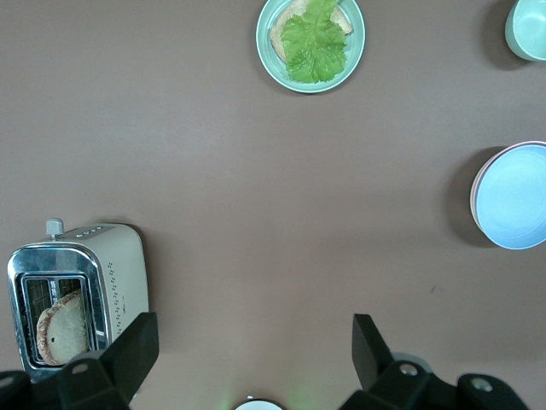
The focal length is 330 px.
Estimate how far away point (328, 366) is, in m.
0.721
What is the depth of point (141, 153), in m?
0.656
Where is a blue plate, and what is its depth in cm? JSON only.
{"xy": [513, 196], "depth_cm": 65.4}
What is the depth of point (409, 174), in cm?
65.8
